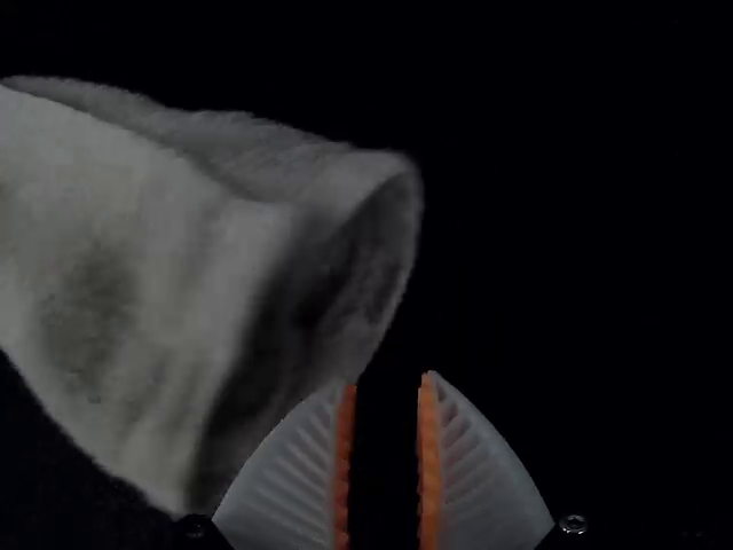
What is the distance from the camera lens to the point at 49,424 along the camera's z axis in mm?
187

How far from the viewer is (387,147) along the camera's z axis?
168 millimetres

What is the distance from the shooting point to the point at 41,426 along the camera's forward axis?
0.187 meters

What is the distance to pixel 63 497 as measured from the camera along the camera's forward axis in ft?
0.591
